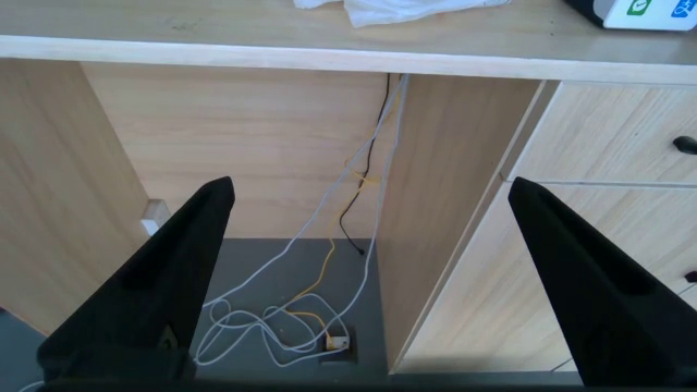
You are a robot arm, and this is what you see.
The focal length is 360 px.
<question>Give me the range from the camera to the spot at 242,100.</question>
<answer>914 mm</answer>
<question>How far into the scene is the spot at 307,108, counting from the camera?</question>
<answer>933 mm</answer>
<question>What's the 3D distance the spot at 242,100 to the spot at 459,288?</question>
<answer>667 mm</answer>
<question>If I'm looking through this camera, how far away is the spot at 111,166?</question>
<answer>960 mm</answer>
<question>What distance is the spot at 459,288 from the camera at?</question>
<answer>613 mm</answer>
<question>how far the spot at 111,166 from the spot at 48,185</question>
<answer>217 mm</answer>
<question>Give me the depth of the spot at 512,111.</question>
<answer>402 mm</answer>
